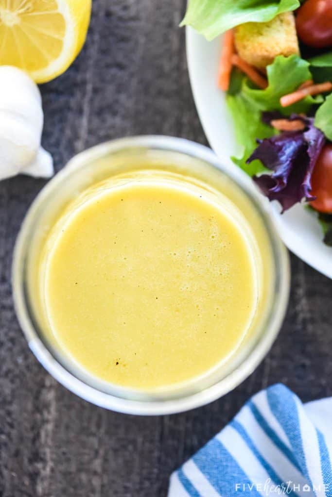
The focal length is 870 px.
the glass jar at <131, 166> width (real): 8.4 cm
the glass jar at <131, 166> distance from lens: 27.3 cm
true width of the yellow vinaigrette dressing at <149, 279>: 6.5 cm
